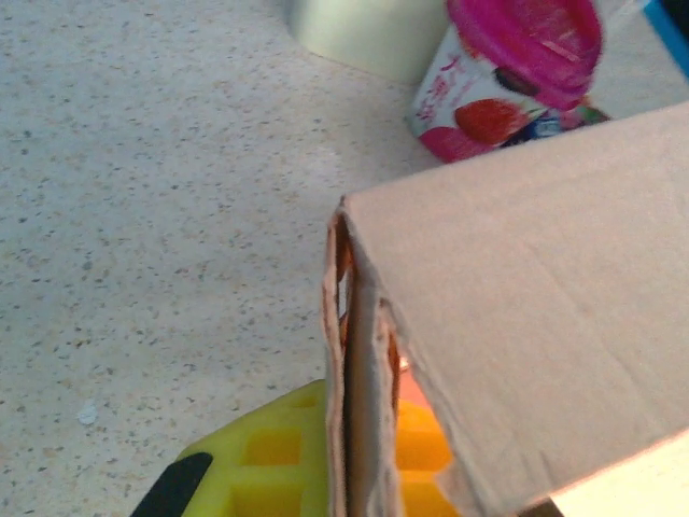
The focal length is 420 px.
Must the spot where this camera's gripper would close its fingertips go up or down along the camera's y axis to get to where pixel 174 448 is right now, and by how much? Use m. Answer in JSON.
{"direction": "down", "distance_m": 0.053}

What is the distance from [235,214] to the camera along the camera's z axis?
0.24 m

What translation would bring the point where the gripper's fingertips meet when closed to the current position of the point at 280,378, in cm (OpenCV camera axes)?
(-3.4, 2.8, 12.4)

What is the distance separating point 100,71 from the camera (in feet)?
0.83

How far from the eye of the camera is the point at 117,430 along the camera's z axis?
18.6 centimetres

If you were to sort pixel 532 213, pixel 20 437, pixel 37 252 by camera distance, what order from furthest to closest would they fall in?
pixel 37 252 → pixel 20 437 → pixel 532 213

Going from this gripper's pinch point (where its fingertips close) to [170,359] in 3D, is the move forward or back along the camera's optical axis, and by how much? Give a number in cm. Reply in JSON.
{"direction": "forward", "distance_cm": 11.1}

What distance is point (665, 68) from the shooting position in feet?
1.66

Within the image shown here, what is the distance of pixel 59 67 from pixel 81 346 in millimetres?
169

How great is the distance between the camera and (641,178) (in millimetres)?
57

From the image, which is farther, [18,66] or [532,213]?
[18,66]

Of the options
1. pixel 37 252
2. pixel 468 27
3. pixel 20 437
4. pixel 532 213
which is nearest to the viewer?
pixel 532 213

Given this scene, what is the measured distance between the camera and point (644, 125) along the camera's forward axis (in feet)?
0.20

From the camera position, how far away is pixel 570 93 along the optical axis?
0.23 metres

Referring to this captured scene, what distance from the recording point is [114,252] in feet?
0.71

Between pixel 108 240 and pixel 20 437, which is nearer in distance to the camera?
pixel 20 437

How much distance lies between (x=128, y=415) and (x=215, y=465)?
157mm

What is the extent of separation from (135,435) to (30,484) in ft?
0.13

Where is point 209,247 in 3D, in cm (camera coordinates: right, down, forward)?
(-7.5, -0.6, 23.3)

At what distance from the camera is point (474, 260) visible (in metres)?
0.05

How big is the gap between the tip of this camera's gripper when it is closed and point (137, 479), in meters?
0.14

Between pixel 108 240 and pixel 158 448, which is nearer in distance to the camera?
pixel 158 448

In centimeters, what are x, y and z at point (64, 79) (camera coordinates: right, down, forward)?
(-16.5, -10.5, 24.4)

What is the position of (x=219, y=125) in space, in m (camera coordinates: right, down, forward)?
(-0.080, -0.084, 0.266)

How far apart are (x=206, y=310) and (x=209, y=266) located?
0.082ft

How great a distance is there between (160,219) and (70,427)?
109 millimetres

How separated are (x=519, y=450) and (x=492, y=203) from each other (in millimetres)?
30
